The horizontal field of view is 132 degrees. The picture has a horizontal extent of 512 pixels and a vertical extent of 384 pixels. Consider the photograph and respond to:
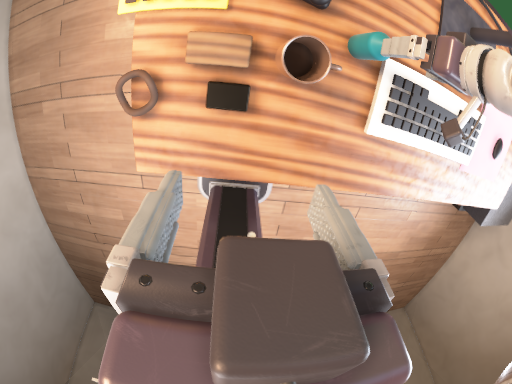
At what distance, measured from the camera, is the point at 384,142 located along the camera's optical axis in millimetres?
519

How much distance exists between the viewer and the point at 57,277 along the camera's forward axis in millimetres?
1646

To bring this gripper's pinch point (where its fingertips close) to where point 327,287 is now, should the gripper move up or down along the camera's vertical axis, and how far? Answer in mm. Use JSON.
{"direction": "down", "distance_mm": 20}

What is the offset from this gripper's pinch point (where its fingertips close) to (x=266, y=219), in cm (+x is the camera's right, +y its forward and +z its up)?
(8.2, 145.4, -20.0)

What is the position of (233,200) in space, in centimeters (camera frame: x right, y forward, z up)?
(-10.5, 103.2, -4.0)

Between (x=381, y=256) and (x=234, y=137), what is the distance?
2180 millimetres

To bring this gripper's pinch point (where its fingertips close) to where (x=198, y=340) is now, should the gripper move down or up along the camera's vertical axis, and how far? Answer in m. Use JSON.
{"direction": "down", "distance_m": 0.038}

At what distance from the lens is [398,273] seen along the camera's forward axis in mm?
2253

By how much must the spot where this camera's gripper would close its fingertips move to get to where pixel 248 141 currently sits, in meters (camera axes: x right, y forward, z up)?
(-0.012, 0.348, 0.119)

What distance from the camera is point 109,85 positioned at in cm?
101.2

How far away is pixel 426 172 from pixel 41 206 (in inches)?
110.17

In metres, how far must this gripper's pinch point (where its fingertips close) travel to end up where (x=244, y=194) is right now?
0.932

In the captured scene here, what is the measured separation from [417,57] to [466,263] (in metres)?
3.415

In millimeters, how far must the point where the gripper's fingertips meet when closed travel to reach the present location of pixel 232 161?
385

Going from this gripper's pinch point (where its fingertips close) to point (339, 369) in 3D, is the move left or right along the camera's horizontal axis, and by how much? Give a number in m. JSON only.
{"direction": "right", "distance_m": 0.021}

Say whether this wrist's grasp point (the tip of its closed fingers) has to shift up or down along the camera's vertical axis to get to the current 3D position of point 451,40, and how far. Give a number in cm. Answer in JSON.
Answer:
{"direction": "up", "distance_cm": 16.4}

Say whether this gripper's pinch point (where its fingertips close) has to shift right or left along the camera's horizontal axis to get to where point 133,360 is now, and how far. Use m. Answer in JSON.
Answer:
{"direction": "left", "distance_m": 0.026}

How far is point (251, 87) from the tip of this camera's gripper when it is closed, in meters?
0.359

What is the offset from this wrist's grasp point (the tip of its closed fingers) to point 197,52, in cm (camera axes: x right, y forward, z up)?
(-10.9, 20.6, 27.4)

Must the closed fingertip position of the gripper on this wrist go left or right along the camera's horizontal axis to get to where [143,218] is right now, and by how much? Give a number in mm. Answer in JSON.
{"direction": "left", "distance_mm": 50}
